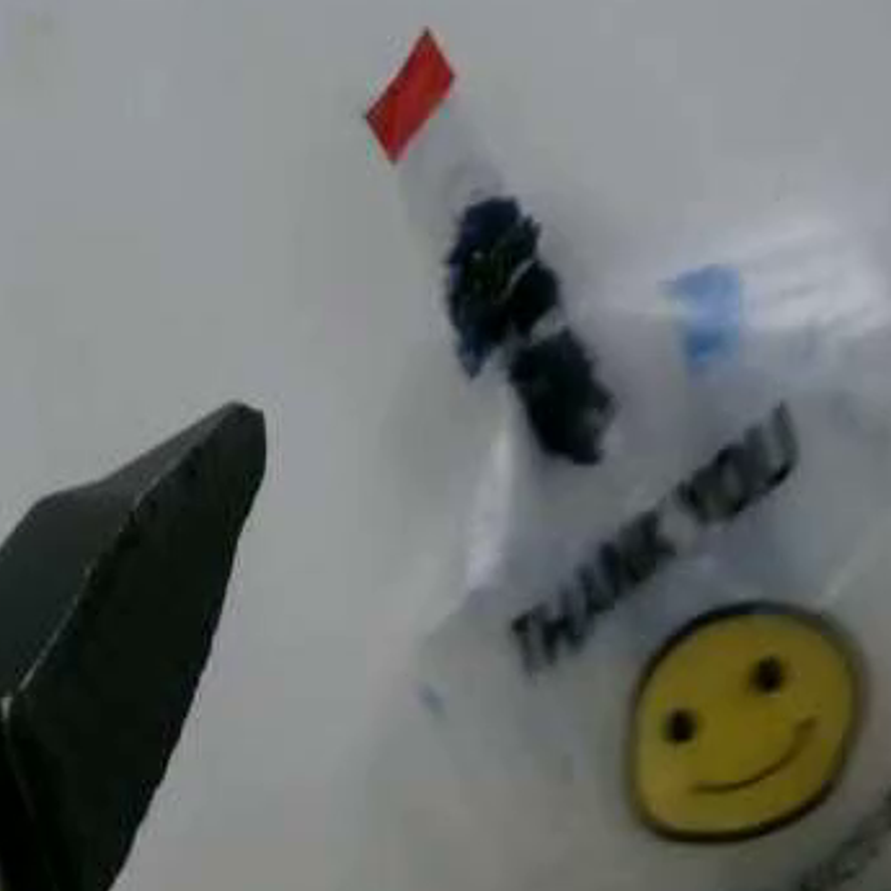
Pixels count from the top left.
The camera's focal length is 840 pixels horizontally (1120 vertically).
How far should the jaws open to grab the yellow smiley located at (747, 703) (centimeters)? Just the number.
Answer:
11.0
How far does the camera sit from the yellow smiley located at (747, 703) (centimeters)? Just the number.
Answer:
41.3
